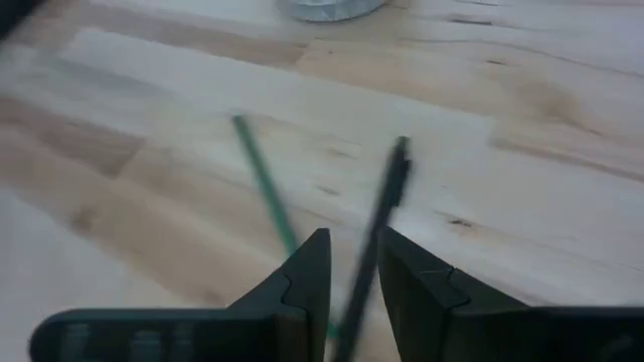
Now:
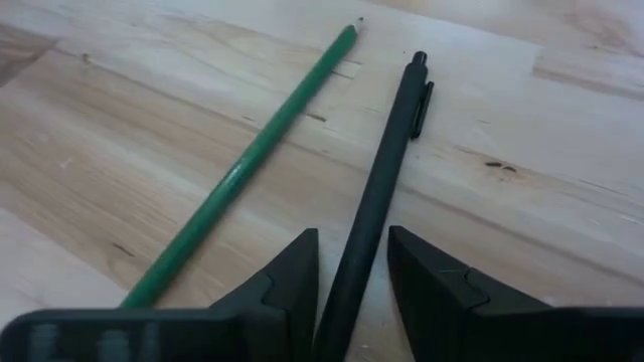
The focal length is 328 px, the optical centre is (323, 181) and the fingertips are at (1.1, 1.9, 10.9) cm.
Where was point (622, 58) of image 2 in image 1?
[560, 127]
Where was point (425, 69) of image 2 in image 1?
[406, 151]
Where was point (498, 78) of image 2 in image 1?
[462, 151]
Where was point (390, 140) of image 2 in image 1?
[381, 208]
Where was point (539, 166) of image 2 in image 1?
[490, 221]
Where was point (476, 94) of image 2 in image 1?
[446, 164]
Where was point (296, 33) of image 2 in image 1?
[315, 122]
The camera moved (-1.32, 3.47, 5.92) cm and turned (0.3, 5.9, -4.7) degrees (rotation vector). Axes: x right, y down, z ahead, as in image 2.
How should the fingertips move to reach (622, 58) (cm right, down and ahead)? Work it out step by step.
Same point in image 1: (560, 127)
Lens distortion: small
Without the rotation = (560, 127) rotated by (-0.3, -5.9, 4.7) degrees = (515, 149)
Shift in x = 515 − 622 = -107 px
Pixels from centre = 515 − 323 = 192 px
Depth = (focal length × move right − pixels from centre × move ahead) / shift = (328 × (-1.32) − 192 × 5.92) / (-107) = (-432.96 − 1136.64) / (-107) = -1569.6 / (-107) = 14.7 cm
Right of the camera = (x − centre x) × depth / focal length = (622 − 323) × 14.7 / 328 = 13.4 cm
Down from the camera = (y − centre y) × depth / focal length = (58 − 181) × 14.7 / 328 = -5.5 cm
Offset = (right, down, depth) − fingertips = (13.4, -5.5, 14.7) − (1.1, 1.9, 10.9) = (12.3, -7.4, 3.8) cm
Between the fingers? no
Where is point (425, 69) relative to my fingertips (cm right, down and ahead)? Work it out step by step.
Same point in image 1: (406, 151)
Lens distortion: small
Without the rotation = (406, 151) rotated by (-0.3, -5.9, 4.7) degrees = (373, 159)
Shift in y = 159 − 69 = 90 px
Pixels from centre = 159 − 181 = -22 px
Depth = (focal length × move down − pixels from centre × move ahead) / shift = (328 × 3.47 − (-22) × 5.92) / 90 = (1138.16 − (-130.24)) / 90 = 1268.4 / 90 = 14.1 cm
Right of the camera = (x − centre x) × depth / focal length = (425 − 323) × 14.1 / 328 = 4.4 cm
Down from the camera = (y − centre y) × depth / focal length = (69 − 181) × 14.1 / 328 = -4.8 cm
Offset = (right, down, depth) − fingertips = (4.4, -4.8, 14.1) − (1.1, 1.9, 10.9) = (3.3, -6.7, 3.2) cm
Between the fingers? no
